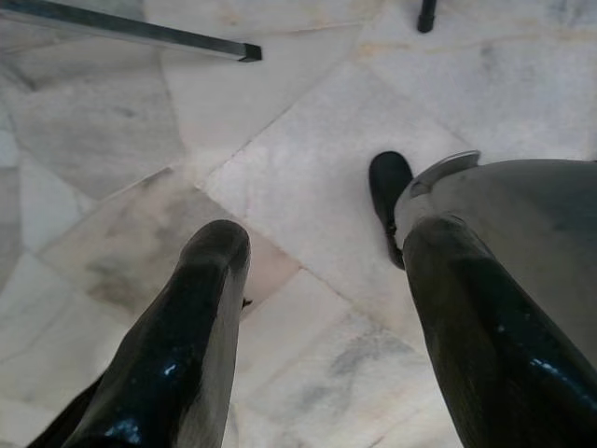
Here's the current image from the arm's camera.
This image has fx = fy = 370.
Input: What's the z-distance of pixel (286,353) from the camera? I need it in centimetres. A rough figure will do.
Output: Its depth is about 65 centimetres.
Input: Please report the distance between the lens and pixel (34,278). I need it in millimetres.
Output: Roughly 687 millimetres.
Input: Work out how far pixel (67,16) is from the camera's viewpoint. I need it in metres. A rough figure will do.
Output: 0.36 metres, roughly.
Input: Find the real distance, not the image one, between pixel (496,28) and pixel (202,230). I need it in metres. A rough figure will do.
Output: Looks like 0.62 metres.
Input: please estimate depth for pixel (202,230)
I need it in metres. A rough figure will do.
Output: About 0.09 metres from the camera.
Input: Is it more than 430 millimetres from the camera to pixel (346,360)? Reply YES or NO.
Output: YES.
